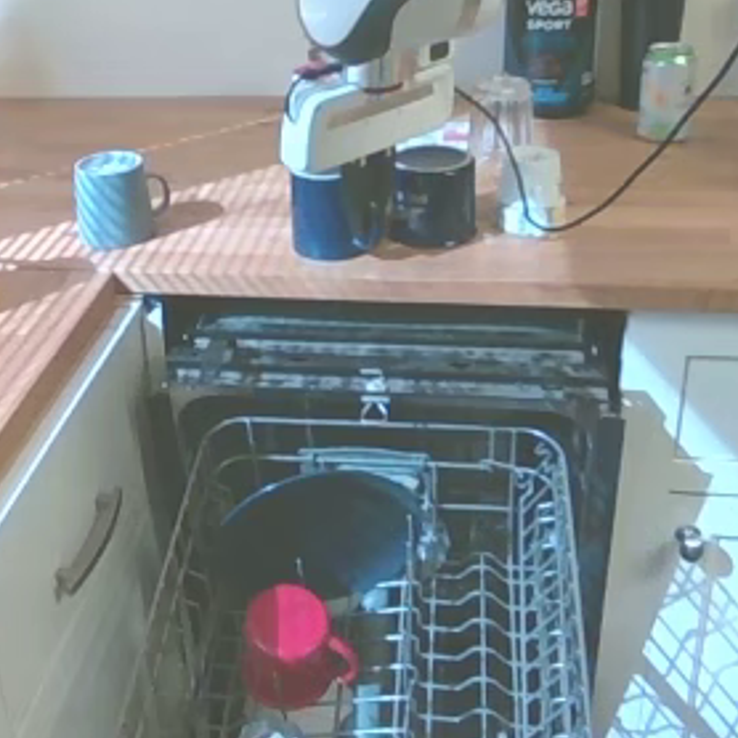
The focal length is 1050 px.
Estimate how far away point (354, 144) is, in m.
0.995
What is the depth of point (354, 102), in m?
0.976
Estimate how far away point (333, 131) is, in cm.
97.2
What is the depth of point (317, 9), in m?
0.827
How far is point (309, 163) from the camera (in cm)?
96.7
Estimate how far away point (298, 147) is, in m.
0.962
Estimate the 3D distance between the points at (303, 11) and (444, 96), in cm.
26.0
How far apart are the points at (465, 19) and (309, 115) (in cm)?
16.5
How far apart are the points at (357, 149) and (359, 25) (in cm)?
21.1
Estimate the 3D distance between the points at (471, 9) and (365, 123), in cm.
17.5
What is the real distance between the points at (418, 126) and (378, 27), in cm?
25.5
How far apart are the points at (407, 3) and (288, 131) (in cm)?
21.3
